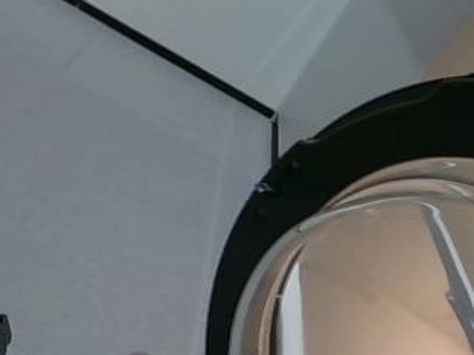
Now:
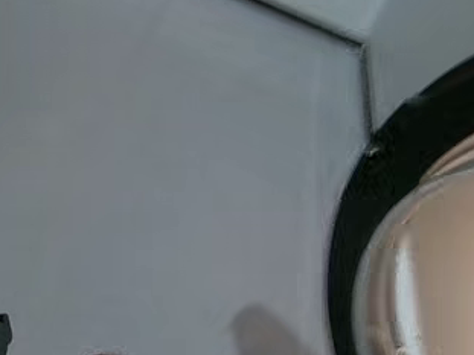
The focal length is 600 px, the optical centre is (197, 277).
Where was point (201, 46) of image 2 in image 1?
[116, 93]
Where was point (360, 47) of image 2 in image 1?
[272, 116]
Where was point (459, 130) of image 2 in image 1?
[347, 173]
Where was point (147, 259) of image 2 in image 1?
[30, 294]
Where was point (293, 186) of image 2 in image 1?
[193, 238]
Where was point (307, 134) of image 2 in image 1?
[211, 191]
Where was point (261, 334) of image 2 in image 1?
out of view
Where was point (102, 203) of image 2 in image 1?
out of view
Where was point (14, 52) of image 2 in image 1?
out of view
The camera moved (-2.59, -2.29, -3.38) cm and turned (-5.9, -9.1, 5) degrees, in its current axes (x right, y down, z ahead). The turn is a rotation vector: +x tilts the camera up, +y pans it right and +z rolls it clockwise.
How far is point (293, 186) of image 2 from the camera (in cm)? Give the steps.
Match in image 1: (193, 238)
Lens distortion: small
Without the rotation = (193, 238) rotated by (5.9, 9.1, -5) degrees = (283, 171)
Disparity in y = 171 - 186 = -15 px
Pixels from centre = 171 - 277 = -106 px
Depth = (focal length * move down - pixels from centre * move ahead) / disparity = (600 * (-2.29) - (-106) * (-3.38)) / (-15) = (-1374 - 358.28) / (-15) = -1732.28 / (-15) = 115.5 cm
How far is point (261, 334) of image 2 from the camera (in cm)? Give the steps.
Match in image 1: out of view, so can't triangulate
Depth by eye: about 88.5 cm
